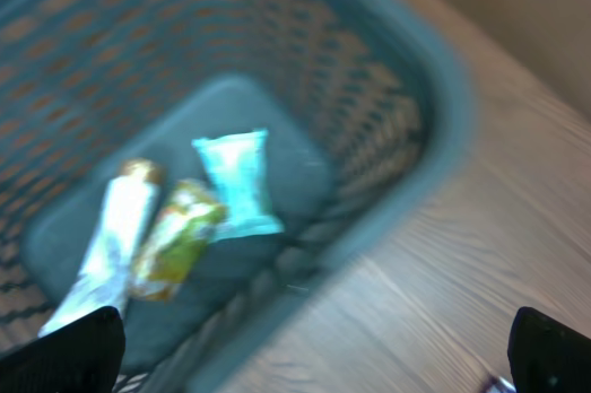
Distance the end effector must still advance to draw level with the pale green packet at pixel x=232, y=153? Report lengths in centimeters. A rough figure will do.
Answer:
34 centimeters
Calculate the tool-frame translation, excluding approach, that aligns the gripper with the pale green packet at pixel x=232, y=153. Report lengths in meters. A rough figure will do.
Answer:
0.09 meters to the left, 0.07 meters down
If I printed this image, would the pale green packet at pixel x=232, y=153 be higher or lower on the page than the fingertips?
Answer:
higher
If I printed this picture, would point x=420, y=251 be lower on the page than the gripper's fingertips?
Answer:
no
